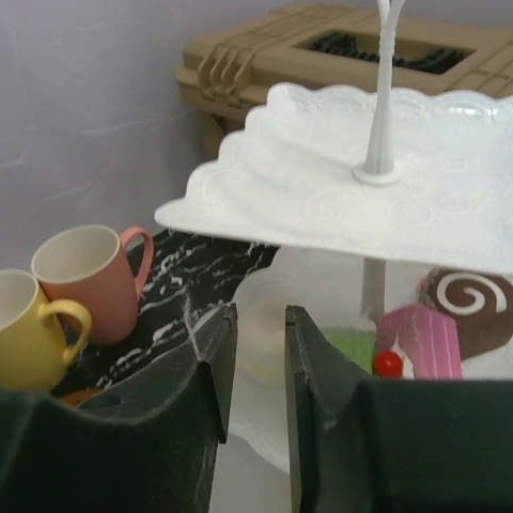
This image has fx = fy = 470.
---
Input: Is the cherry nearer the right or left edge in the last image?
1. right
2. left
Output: 1
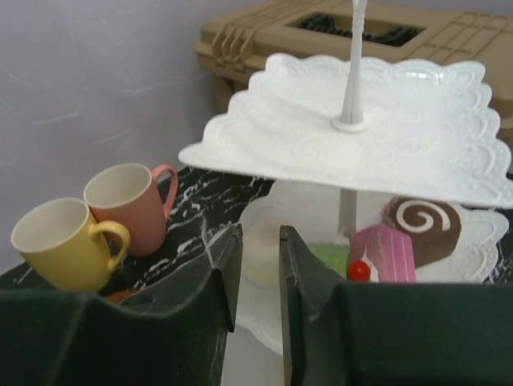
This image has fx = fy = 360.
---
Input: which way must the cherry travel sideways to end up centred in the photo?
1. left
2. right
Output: 1
